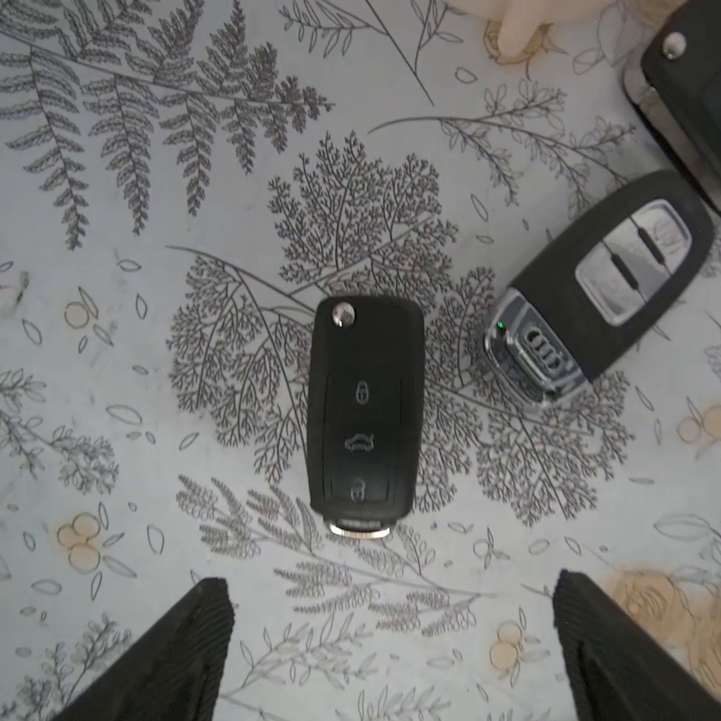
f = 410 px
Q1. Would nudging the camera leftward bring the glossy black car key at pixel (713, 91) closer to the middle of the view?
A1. no

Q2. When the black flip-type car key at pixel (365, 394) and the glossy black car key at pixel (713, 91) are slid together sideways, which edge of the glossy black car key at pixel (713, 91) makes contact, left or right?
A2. left

